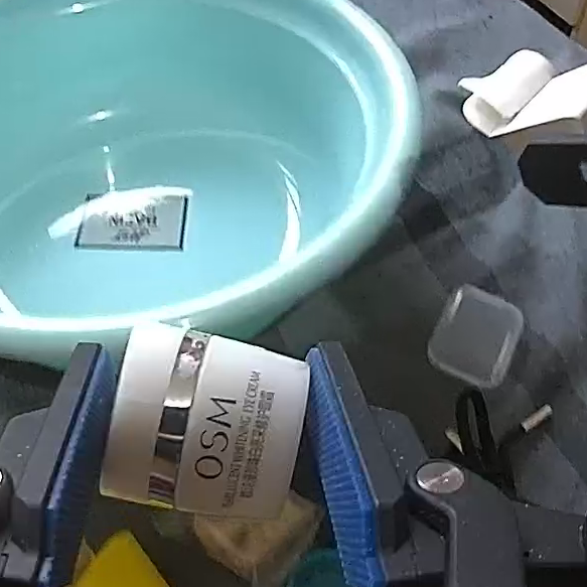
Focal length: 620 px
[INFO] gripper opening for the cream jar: 3.4 centimeters
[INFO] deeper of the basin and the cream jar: the basin
